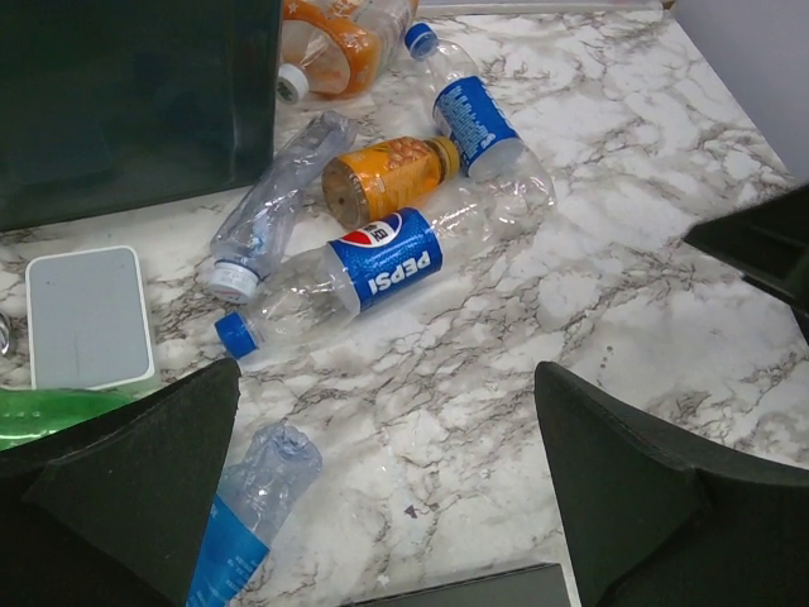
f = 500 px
If objects are stored in an array ordered by image column, with index 0 at the left, which gets index 0: the orange bottle near (338, 43) or the green bottle near (32, 414)?
Answer: the green bottle
If I stand where the camera is, which way do I move my hand to go from the green bottle near (32, 414) to the orange bottle near (338, 43), right or left?
Answer: right
